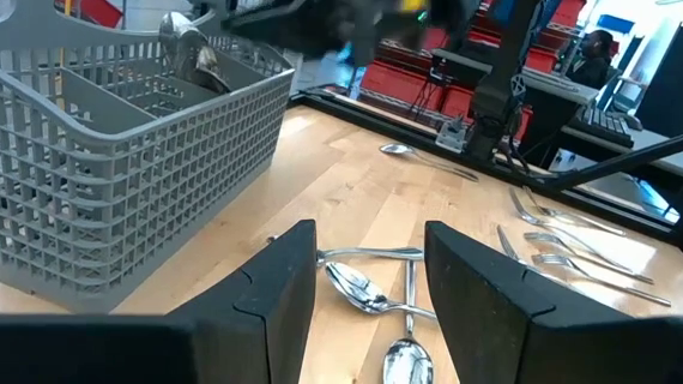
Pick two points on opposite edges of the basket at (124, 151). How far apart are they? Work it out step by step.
Real size ≈ 20.4 cm
Edges: (4, 17), (198, 228)
Apparent size = sqrt((198 - 4)^2 + (228 - 17)^2) = 287 px
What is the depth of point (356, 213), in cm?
47.1
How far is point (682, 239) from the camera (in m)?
0.655
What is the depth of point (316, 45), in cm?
34.4
